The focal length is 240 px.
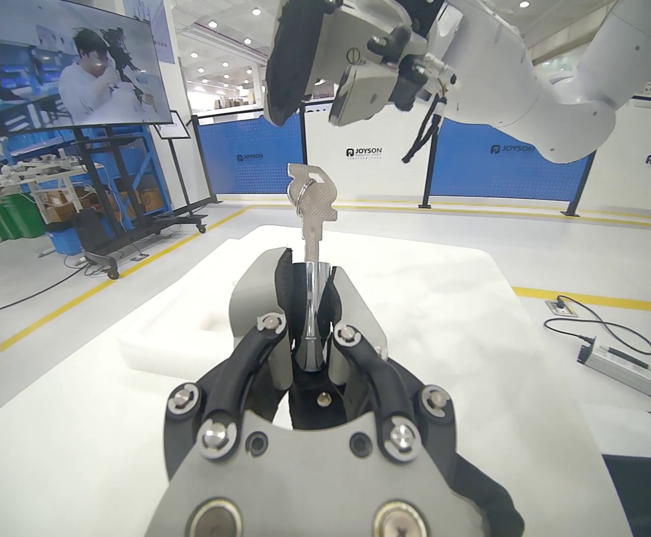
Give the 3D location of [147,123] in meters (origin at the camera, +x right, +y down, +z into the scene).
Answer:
(-1.445, -1.318, 2.059)

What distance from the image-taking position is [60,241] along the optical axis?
7.233 feet

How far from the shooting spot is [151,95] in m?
2.04

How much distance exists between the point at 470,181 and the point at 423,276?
9.186 feet

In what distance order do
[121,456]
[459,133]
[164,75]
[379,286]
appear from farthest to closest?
[164,75], [459,133], [379,286], [121,456]

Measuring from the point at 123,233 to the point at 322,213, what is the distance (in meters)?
2.57

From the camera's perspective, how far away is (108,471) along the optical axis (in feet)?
0.63

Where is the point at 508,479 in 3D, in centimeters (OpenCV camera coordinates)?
(16.6, 17.3, 18.5)

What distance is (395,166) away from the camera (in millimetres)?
2752

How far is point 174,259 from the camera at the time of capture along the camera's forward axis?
2.01 metres

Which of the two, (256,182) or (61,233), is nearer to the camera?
(61,233)

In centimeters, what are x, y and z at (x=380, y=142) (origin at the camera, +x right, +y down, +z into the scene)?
(77.3, -145.6, 267.0)

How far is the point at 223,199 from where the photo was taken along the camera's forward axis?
3681 millimetres

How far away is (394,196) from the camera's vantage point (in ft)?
9.65

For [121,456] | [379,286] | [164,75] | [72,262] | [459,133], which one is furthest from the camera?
[164,75]

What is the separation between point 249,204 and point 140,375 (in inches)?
134.78

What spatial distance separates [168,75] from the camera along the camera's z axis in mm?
2691

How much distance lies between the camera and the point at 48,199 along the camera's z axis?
2104mm

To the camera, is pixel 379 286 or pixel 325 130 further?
pixel 325 130

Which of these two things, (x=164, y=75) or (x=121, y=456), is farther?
(x=164, y=75)

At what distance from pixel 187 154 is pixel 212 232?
1423 mm

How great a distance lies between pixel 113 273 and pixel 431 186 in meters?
3.16

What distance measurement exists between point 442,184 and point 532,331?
2.85 m
